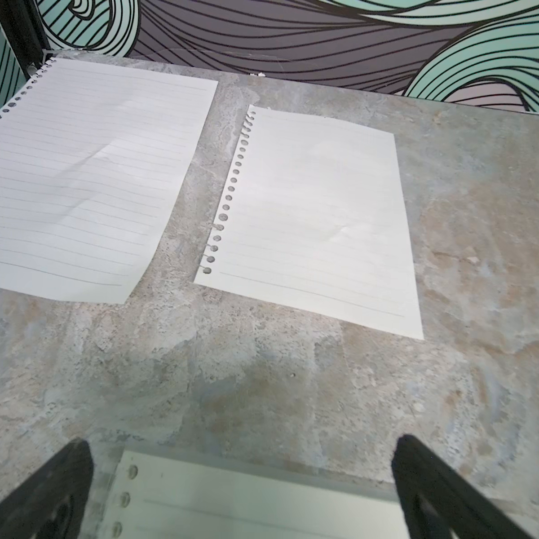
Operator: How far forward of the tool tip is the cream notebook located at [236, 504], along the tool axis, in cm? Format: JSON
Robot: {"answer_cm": 1.4}
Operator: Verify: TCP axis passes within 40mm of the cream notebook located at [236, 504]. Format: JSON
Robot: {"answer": false}
